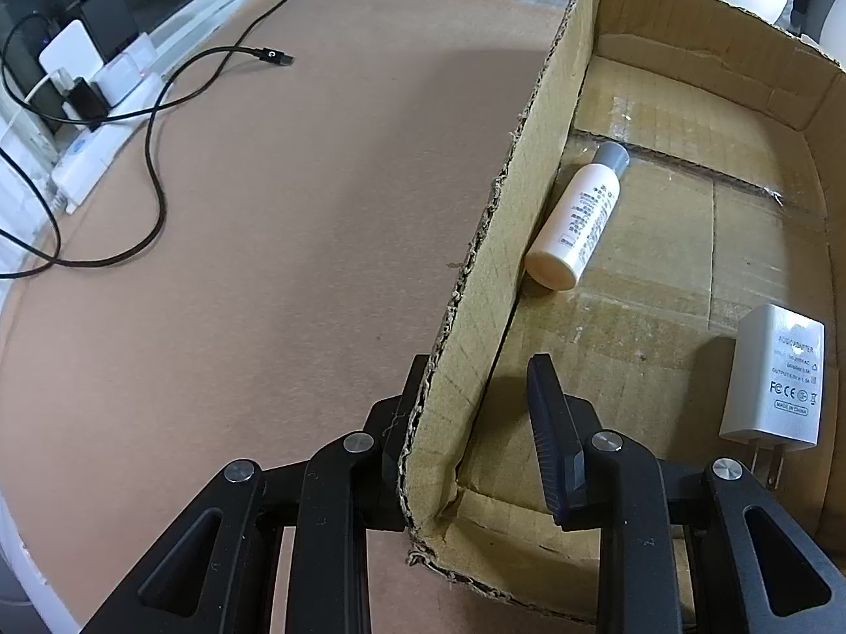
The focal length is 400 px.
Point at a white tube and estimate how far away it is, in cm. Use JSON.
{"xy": [561, 251], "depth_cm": 13.0}
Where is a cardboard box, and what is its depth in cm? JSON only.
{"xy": [760, 187], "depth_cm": 16.9}
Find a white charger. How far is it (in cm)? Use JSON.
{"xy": [775, 395], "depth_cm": 9.8}
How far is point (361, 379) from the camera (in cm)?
13.6
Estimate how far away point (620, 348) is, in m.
0.13
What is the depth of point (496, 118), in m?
0.20
